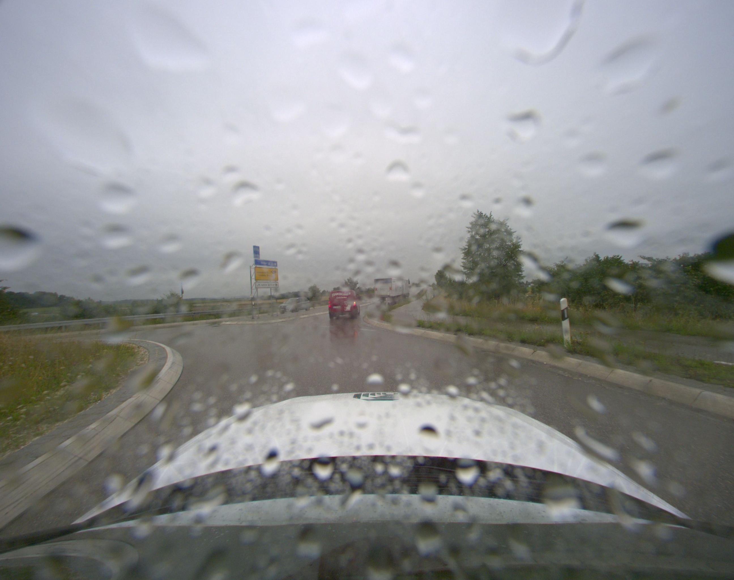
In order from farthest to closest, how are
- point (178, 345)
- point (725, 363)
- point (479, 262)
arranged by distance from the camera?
1. point (479, 262)
2. point (178, 345)
3. point (725, 363)

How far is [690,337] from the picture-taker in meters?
6.51

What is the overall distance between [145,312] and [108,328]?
16.8 ft

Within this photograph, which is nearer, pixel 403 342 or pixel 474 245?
pixel 403 342

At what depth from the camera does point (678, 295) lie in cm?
990

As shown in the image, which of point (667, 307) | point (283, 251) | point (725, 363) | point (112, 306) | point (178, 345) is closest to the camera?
point (725, 363)

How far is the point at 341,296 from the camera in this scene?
57.2 feet

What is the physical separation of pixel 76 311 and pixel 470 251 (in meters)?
31.3

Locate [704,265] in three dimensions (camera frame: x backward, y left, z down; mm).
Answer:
(-10771, -13019, -871)

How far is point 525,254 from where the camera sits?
16.8 metres

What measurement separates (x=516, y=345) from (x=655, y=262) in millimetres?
9878

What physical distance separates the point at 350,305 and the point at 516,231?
11531 mm

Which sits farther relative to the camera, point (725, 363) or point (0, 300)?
point (0, 300)

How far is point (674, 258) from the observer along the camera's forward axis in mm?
11633

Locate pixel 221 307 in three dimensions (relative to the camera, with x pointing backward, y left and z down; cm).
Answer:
(-2939, 1612, 208)

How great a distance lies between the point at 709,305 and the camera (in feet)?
32.0

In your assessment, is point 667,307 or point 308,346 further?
point 667,307

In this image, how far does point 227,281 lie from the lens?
63.3ft

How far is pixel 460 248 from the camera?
18.3 metres

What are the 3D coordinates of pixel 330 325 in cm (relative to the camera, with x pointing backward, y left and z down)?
(-1748, 264, 234)

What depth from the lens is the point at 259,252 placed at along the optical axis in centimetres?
2020

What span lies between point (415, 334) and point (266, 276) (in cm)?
1465

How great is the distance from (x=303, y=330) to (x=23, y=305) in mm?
29296
